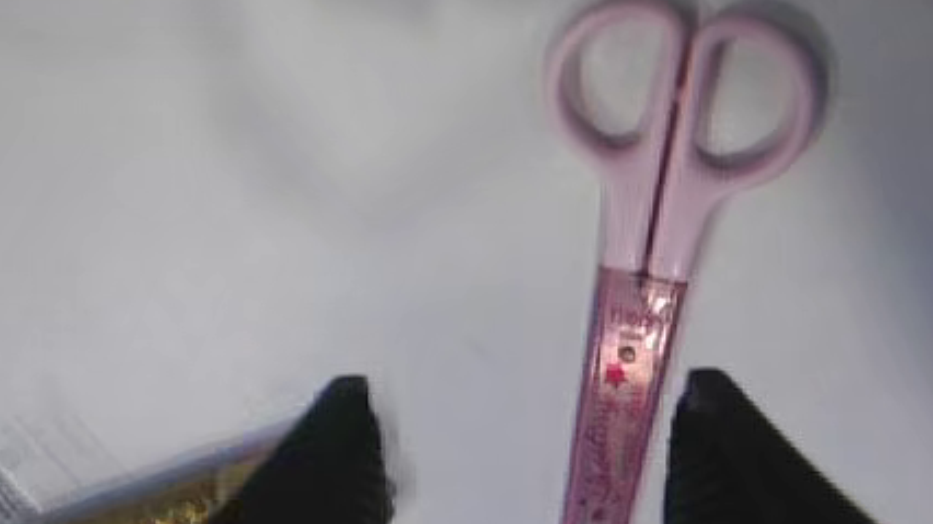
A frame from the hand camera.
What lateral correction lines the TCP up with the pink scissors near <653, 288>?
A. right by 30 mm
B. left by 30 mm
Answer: A. right by 30 mm
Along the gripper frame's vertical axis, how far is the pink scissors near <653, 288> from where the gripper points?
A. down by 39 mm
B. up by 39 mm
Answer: A. down by 39 mm
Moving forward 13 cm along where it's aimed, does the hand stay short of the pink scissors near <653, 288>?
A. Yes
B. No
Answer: B. No
